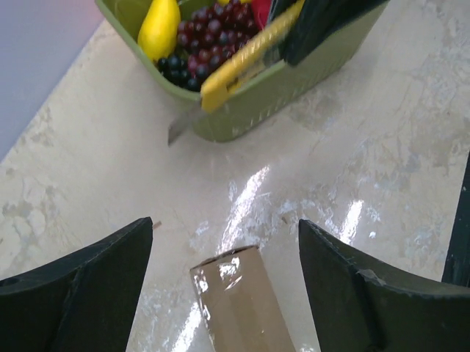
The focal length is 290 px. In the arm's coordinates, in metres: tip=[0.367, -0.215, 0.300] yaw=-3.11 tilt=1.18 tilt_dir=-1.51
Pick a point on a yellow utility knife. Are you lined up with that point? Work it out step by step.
Yellow utility knife: at (245, 64)
Spot straight below the gripper: (236, 246)
Error right in the picture ≈ 0.013 m
Error up in the picture ≈ 0.088 m
Picture right, in the arm's axes = (cos(yaw), sin(yaw)) = (cos(-3.11), sin(-3.11)) = (-1.000, -0.032)
Picture up, in the arm's axes = (-sin(yaw), cos(yaw)) = (0.032, -1.000)
Move = error right · picture right + error up · picture up = 0.013 · (-1.000, -0.032) + 0.088 · (0.032, -1.000) = (-0.010, -0.088) m
Target = tip + move = (0.367, -0.215) + (-0.010, -0.088) = (0.357, -0.303) m
Length of the move = √((-0.010)² + (-0.088)²) = 0.089 m
Lined up (within 0.02 m)? 0.089 ≥ 0.02, so no
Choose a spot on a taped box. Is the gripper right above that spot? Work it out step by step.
Taped box: at (239, 306)
Spot straight below the gripper: (236, 246)
Error right in the picture ≈ 0.001 m
Error up in the picture ≈ -0.048 m
Picture right, in the arm's axes = (cos(yaw), sin(yaw)) = (cos(-3.11), sin(-3.11)) = (-1.000, -0.032)
Picture up, in the arm's axes = (-sin(yaw), cos(yaw)) = (0.032, -1.000)
Move = error right · picture right + error up · picture up = 0.001 · (-1.000, -0.032) + (-0.048) · (0.032, -1.000) = (-0.003, 0.048) m
Target = tip + move = (0.367, -0.215) + (-0.003, 0.048) = (0.364, -0.167) m
Length of the move = √((-0.003)² + 0.048²) = 0.048 m
Lined up (within 0.02 m)? 0.048 ≥ 0.02, so no
